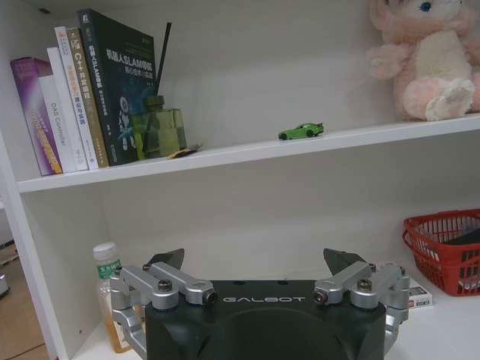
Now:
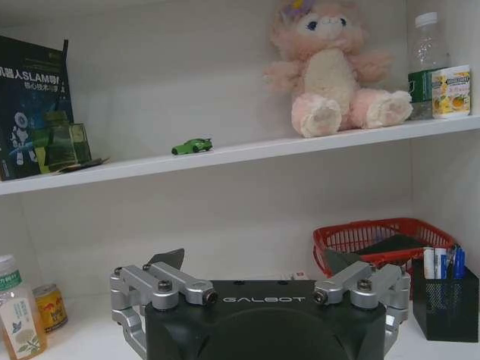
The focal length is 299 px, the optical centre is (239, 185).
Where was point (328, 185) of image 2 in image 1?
[417, 174]
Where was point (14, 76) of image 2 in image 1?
[118, 60]
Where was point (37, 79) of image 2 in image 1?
[133, 64]
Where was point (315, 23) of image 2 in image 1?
[428, 4]
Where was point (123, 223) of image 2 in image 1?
[203, 213]
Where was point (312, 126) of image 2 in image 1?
[441, 108]
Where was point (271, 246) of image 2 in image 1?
[355, 237]
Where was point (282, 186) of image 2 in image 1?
[370, 175]
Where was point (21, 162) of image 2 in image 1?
[126, 147]
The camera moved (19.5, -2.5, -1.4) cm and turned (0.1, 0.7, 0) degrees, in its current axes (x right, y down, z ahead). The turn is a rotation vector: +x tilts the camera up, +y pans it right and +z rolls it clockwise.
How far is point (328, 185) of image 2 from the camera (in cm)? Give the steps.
In image 1: (417, 174)
Lens distortion: small
Corrected for the turn = (417, 174) rotated by (-0.1, -0.7, 0) degrees = (412, 175)
Parallax in x = 412 − 328 = 84 px
Pixels from centre = 412 − 239 = 173 px
Depth = (focal length × move right − pixels from centre × move ahead) / parallax = (299 × 19.5 − 173 × (-1.4)) / 84 = (5830.5 − (-242.2)) / 84 = 6072.7 / 84 = 72.3 cm
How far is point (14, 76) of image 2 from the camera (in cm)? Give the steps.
In image 1: (118, 60)
Lens distortion: small
Corrected for the turn = (118, 60) rotated by (-0.1, -0.7, 0) degrees = (114, 60)
Parallax in x = 114 − 14 = 100 px
Pixels from centre = 114 − 239 = -125 px
Depth = (focal length × move right − pixels from centre × move ahead) / parallax = (299 × 19.5 − (-125) × (-1.4)) / 100 = (5830.5 − 175) / 100 = 5655.5 / 100 = 56.6 cm
